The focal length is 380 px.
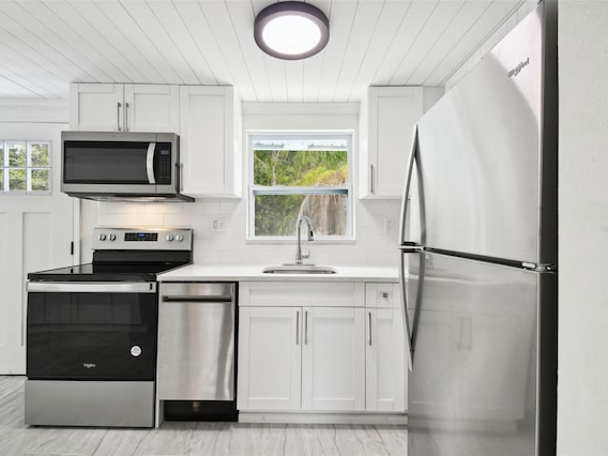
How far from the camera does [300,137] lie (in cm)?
311

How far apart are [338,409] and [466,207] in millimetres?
1700

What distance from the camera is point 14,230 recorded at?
2.94 m

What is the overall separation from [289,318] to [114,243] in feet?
4.94

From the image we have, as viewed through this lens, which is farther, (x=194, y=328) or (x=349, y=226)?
(x=349, y=226)

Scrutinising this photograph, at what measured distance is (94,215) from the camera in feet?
9.81

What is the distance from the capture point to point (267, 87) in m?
2.68

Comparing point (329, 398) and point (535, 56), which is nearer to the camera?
point (535, 56)

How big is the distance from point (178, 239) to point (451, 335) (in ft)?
7.30

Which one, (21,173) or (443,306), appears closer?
(443,306)

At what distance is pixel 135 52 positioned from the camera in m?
2.17

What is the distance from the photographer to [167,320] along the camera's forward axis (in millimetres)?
2217

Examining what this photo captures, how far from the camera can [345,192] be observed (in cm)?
309

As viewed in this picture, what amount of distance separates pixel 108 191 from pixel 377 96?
1.93 metres

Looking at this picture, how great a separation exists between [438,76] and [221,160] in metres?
1.56

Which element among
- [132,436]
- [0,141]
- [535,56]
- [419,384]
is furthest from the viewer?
[0,141]

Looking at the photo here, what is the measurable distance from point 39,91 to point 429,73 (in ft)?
9.15

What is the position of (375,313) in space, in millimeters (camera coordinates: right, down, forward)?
(422, 506, 2277)

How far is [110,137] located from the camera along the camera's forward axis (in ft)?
8.16

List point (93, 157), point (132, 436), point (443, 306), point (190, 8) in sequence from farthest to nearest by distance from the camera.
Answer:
point (93, 157) → point (132, 436) → point (190, 8) → point (443, 306)

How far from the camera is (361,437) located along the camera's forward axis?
216 centimetres

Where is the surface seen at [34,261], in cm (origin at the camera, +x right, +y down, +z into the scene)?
(-212, 27, 297)

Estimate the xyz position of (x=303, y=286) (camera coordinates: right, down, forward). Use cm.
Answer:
(0, 35, 229)
